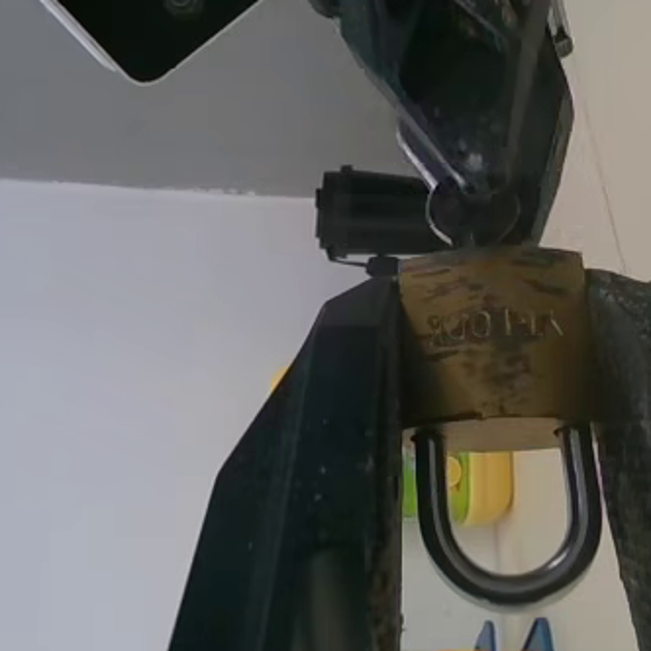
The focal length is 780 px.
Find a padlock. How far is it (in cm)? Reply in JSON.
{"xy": [499, 377], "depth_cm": 8.7}
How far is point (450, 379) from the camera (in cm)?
8.8
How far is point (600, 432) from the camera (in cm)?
8.9
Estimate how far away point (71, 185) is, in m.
0.923
